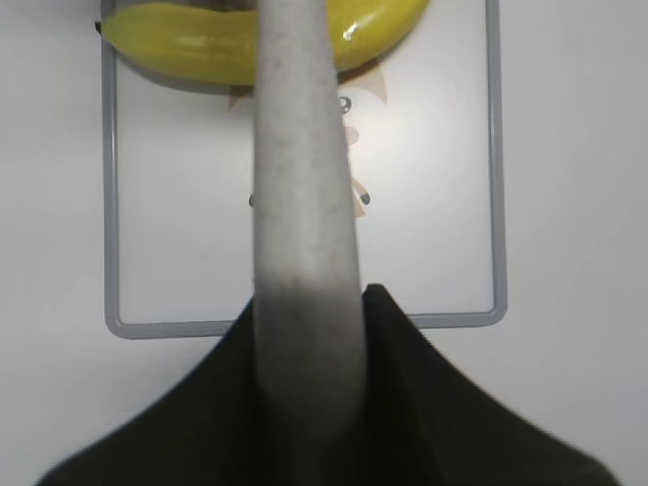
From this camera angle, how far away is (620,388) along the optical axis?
28.4 cm

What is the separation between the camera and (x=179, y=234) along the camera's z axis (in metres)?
0.280

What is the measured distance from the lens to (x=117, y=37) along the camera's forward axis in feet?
0.832

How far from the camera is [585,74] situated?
0.931ft

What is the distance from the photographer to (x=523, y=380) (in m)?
0.284

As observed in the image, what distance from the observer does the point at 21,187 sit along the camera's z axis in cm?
28.4

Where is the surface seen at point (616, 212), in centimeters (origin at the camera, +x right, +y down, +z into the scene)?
(16.4, -0.7, 28.4)

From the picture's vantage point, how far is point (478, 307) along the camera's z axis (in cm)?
28.1

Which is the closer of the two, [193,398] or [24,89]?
[193,398]

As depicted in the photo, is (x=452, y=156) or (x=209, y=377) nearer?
(x=209, y=377)

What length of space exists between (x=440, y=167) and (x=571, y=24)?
110 millimetres

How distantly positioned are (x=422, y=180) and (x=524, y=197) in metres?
0.060

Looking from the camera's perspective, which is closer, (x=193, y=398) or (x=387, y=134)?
(x=193, y=398)

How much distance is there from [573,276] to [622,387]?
68 millimetres

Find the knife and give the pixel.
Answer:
[299, 182]

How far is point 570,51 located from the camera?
28.4cm

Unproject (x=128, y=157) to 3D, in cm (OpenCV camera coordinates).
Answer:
(-11.1, -3.8, 28.0)

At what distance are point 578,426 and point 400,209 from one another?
16.0 centimetres
